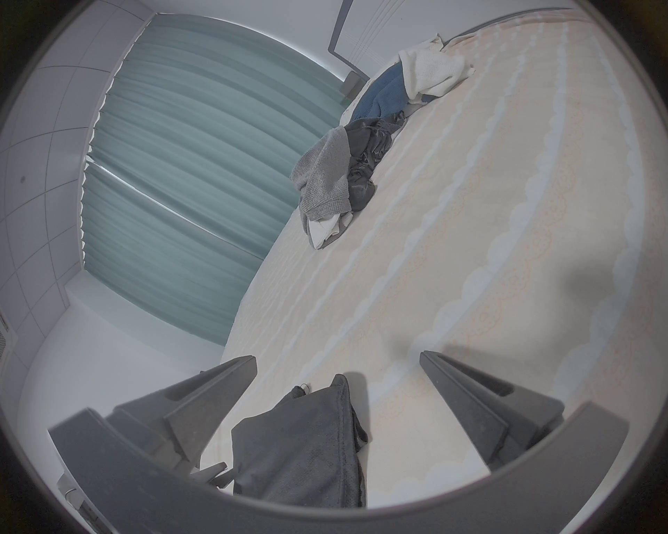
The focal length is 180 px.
(1) Measured from the camera, is pixel (459, 221) farther than pixel (399, 265)? Answer in JSON.
Solution: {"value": false}
(2) Of pixel (443, 344) and pixel (372, 185), which one is farther from the camera? Answer in JSON.
Solution: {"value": "pixel (372, 185)"}
(3) Looking at this photo, would you say pixel (263, 315) is nearer to the camera than pixel (173, 301)? Answer in JSON.
Solution: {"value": true}
(4) what is distance between pixel (443, 344) and pixel (173, 301)
Give it in cm. Answer in JSON.
Solution: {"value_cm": 264.9}
